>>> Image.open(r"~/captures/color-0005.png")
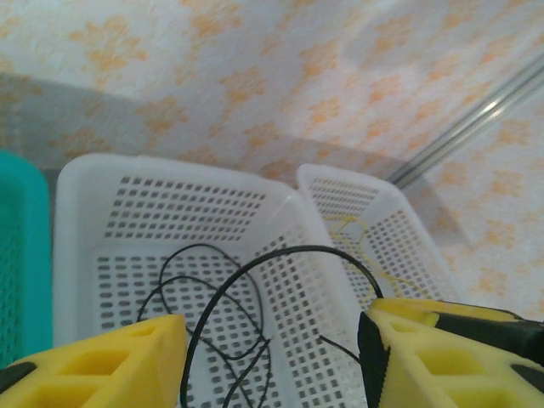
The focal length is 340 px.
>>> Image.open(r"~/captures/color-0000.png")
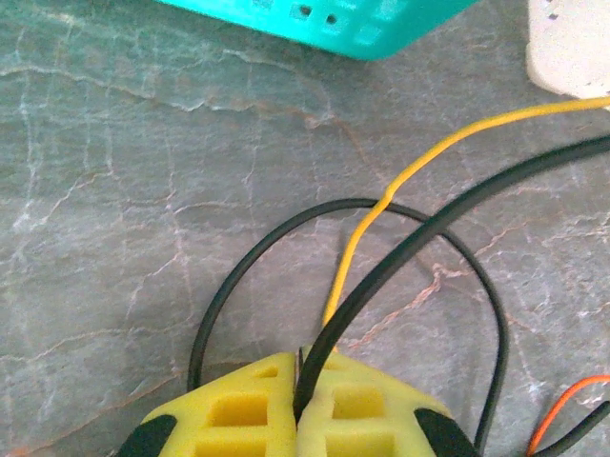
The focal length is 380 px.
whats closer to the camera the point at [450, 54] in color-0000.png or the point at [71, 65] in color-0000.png point at [71, 65] in color-0000.png
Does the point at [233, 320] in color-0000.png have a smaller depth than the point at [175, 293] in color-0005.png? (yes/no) Yes.
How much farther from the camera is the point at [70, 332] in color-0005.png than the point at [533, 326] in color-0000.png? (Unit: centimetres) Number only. 5.8
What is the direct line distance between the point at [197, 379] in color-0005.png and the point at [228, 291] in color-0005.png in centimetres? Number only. 10.2
